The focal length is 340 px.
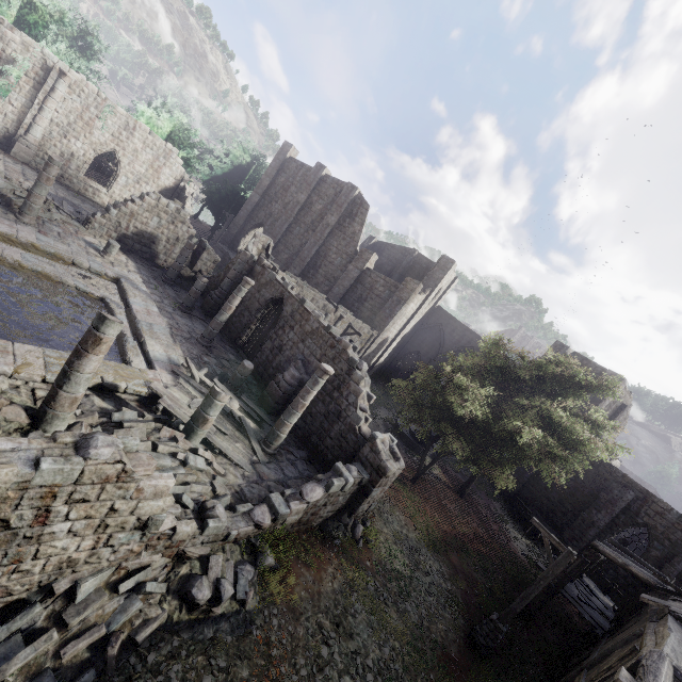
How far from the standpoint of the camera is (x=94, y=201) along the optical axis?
26078 mm

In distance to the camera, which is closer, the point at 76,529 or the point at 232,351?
the point at 76,529

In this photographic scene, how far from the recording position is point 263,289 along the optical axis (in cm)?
1948

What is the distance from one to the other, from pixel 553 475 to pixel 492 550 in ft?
19.2

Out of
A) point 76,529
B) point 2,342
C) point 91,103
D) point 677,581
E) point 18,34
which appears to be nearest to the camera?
point 76,529

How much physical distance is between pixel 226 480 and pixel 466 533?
1498 centimetres

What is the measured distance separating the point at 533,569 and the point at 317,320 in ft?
64.9

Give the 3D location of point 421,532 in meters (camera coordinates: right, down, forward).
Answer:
(3.79, 9.00, 16.05)

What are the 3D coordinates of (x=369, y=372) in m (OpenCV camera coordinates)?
(2.78, 3.09, 33.56)

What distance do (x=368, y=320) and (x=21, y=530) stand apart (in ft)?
84.9

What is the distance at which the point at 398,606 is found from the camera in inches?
445

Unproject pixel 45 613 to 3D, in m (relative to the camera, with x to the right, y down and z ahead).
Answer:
(-5.04, 4.64, 5.82)

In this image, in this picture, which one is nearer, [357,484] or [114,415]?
[114,415]

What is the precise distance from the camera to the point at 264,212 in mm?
35031

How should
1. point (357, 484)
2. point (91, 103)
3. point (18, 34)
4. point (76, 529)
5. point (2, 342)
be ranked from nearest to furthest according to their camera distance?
point (76, 529) → point (2, 342) → point (357, 484) → point (18, 34) → point (91, 103)

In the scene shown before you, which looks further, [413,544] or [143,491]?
[413,544]

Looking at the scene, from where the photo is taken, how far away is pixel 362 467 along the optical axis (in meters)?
12.7

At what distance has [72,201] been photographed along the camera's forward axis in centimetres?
2273

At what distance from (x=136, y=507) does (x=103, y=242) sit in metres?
19.3

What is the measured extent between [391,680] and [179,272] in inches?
839

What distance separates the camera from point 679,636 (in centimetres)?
789

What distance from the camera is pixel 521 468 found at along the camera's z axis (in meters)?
28.8

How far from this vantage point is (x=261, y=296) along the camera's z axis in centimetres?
1939
